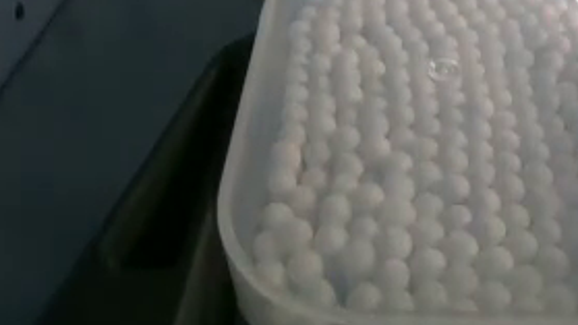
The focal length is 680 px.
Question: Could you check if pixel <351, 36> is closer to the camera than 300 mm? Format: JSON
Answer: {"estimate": true}

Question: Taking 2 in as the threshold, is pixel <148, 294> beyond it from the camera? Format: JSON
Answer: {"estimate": true}

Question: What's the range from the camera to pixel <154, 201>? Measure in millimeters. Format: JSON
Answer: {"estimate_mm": 100}

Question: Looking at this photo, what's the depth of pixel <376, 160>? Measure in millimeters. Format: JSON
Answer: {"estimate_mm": 103}

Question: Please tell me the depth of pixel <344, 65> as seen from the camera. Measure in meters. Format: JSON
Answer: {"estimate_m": 0.115}

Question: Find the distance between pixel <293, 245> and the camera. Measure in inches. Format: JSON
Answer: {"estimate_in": 3.7}

